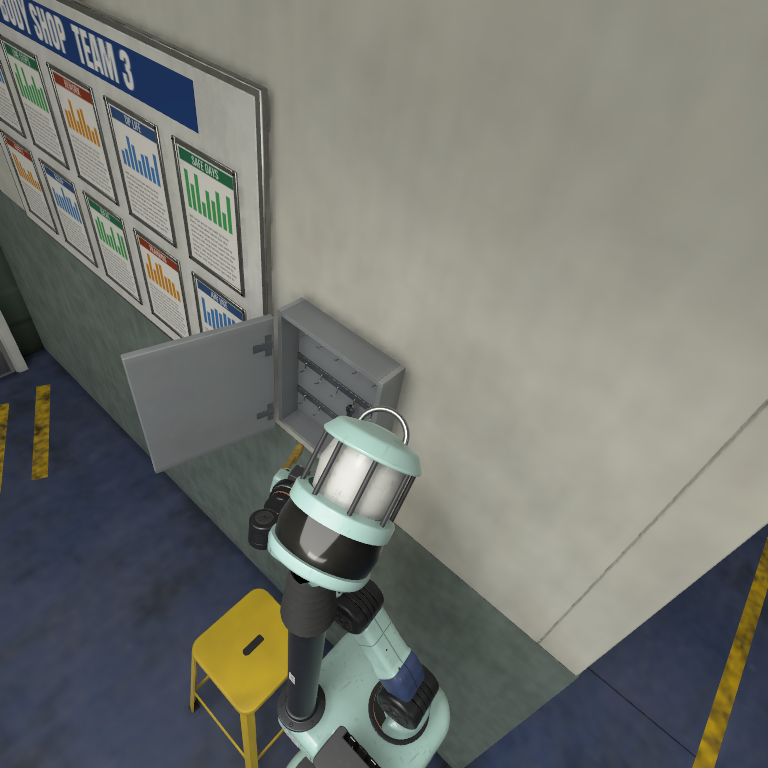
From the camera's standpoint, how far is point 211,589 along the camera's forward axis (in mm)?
2304

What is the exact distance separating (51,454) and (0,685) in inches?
42.93

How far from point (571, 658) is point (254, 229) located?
1.152 m

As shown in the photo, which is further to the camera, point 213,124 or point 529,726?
point 529,726

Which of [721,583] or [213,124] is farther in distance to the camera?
[721,583]

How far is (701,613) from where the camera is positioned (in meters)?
2.532

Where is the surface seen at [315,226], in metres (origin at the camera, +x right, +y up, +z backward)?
(-0.133, 0.305, -1.009)

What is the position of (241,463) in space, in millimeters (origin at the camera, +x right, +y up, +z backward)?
(-518, -289, -1891)

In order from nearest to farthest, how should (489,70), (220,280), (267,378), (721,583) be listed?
(489,70) < (267,378) < (220,280) < (721,583)

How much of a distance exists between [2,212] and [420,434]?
7.879ft

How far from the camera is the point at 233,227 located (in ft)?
3.806

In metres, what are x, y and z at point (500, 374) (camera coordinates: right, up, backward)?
(0.197, 0.016, -0.878)

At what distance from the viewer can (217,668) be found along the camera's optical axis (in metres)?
1.510

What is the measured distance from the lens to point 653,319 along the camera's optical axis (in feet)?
2.182

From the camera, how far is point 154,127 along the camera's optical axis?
116.8 centimetres

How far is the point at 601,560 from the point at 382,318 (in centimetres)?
59.6

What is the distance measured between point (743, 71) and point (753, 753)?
8.864ft

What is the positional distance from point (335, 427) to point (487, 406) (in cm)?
44.8

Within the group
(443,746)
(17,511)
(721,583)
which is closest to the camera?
(443,746)

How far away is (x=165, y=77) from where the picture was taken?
1063 mm

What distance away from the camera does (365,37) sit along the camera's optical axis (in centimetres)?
74.4

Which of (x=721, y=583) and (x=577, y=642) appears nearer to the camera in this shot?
(x=577, y=642)

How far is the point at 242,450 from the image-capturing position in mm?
1822
